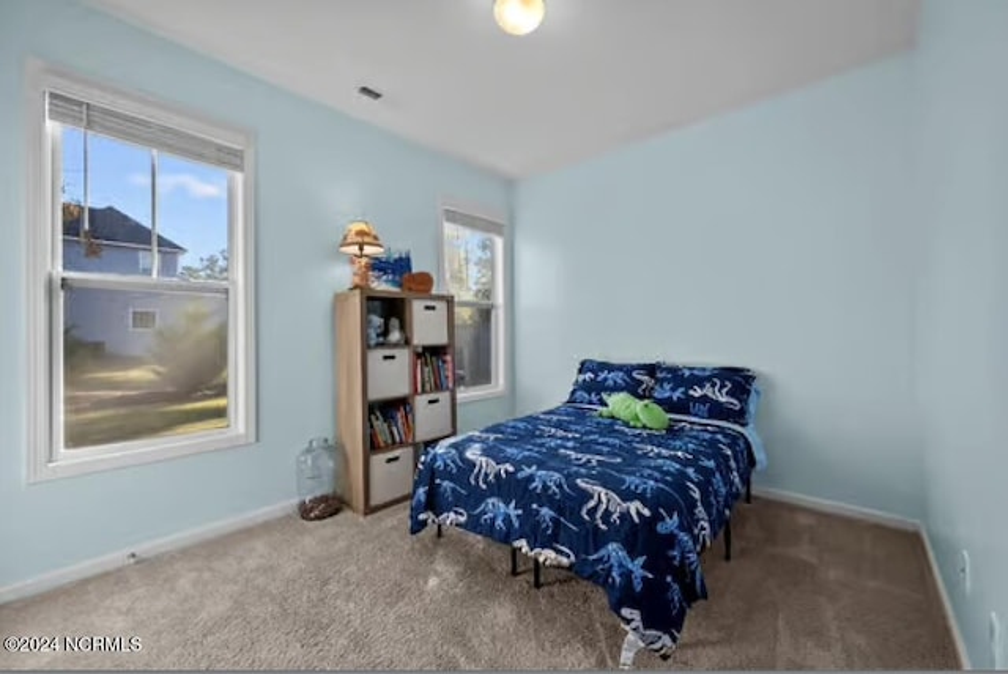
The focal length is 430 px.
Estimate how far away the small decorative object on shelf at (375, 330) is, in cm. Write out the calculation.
Endpoints: (375, 314), (375, 346)
Actual span ≈ 21.8 cm
Span in the image = 346 - 314 = 32 px
Depth = focal length · actual span / span in the image = 430 · 21.8 / 32 = 292.9 cm
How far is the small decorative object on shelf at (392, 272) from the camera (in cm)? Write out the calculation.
Endpoints: (370, 269), (413, 269)
Actual span ≈ 30.8 cm
Span in the image = 413 - 370 = 43 px
Depth = focal length · actual span / span in the image = 430 · 30.8 / 43 = 308.0 cm
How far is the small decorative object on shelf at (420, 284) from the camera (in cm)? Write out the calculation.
Endpoints: (402, 282), (434, 282)
Actual span ≈ 23.3 cm
Span in the image = 434 - 402 = 32 px
Depth = focal length · actual span / span in the image = 430 · 23.3 / 32 = 313.1 cm
